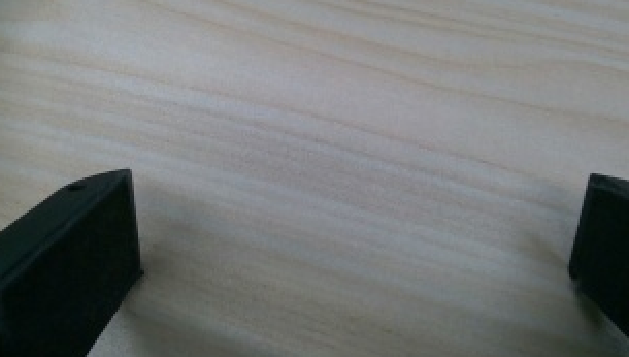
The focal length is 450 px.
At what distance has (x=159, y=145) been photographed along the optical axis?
10.9cm

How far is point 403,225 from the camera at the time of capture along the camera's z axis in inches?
4.00

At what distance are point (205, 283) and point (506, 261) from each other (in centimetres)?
6.5

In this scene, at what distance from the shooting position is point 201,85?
0.117 metres

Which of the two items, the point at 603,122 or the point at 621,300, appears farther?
the point at 603,122

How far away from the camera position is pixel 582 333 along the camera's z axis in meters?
0.093

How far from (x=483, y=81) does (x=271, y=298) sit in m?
0.078

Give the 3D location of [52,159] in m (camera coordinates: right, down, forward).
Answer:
(-0.064, -0.005, 0.107)

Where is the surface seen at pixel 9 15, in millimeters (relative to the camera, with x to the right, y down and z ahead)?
(-89, -48, 126)

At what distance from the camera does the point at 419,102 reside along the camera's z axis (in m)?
0.116

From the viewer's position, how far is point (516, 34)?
4.91 inches

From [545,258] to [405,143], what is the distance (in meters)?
0.040

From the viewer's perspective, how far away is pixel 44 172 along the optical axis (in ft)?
0.348

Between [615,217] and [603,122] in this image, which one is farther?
[603,122]

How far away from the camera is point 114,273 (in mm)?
75

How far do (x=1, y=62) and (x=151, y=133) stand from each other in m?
0.050

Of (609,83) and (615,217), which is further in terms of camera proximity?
(609,83)

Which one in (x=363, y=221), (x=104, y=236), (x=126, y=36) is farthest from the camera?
(x=126, y=36)

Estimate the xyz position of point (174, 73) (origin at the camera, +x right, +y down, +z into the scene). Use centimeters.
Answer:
(-3.8, -2.8, 11.8)

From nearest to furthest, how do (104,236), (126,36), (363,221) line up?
1. (104,236)
2. (363,221)
3. (126,36)

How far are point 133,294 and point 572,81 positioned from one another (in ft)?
0.395

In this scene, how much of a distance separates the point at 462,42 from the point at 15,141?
0.120 m

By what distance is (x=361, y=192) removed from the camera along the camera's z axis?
0.344 feet
